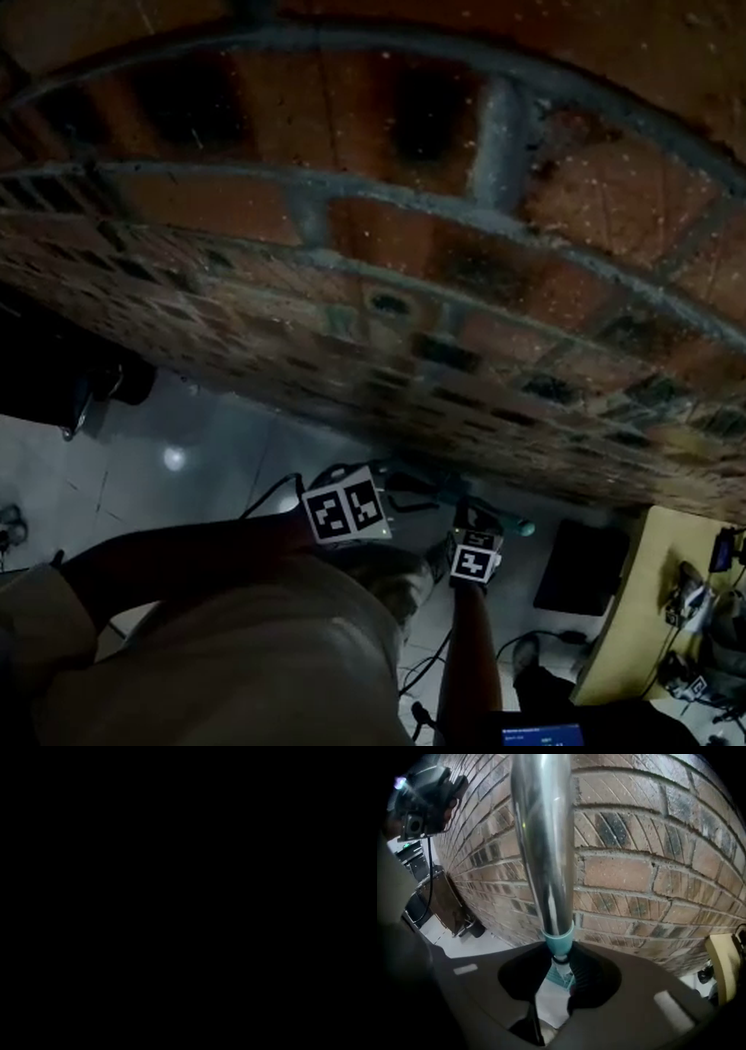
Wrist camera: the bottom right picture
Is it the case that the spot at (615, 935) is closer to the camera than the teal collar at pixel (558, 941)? no
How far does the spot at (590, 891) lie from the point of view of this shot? It's roughly 0.156 meters from the lens.
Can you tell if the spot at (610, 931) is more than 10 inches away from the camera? no
